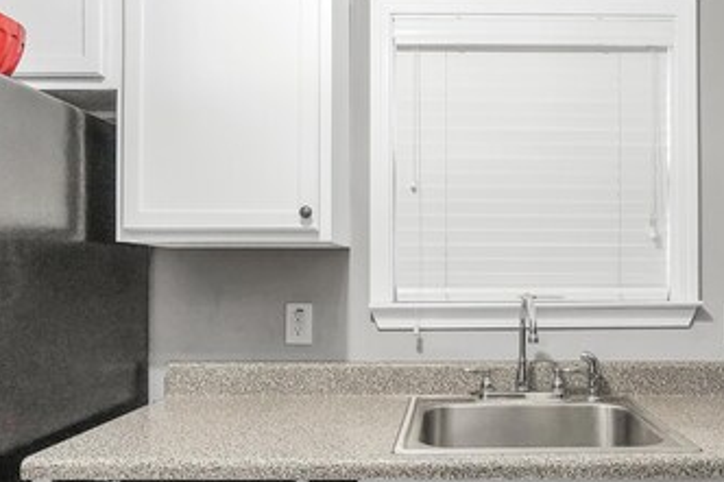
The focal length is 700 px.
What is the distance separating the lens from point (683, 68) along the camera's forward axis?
1918 mm

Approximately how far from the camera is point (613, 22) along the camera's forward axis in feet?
6.40

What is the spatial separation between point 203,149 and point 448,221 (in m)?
0.68

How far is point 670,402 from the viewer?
1.79 meters

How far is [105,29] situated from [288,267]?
0.74m

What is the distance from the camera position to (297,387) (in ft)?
6.61

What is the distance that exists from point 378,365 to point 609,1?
4.01 ft

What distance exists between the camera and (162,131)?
1.80 meters

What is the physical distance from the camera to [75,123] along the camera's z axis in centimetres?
177

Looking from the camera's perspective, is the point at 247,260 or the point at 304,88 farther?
the point at 247,260

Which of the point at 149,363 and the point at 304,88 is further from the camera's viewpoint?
the point at 149,363

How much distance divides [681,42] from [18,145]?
65.8 inches

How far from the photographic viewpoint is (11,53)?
1667mm

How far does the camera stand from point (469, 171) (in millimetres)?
2010

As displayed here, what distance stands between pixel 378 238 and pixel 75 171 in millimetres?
764

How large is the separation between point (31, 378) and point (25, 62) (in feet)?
2.56

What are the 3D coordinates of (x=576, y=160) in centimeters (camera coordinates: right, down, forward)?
(62, -23, 197)

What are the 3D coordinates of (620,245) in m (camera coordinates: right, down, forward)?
(0.75, 0.01, 1.95)

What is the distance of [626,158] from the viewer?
6.41ft

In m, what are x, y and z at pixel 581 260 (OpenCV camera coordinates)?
(0.63, 0.06, 1.96)
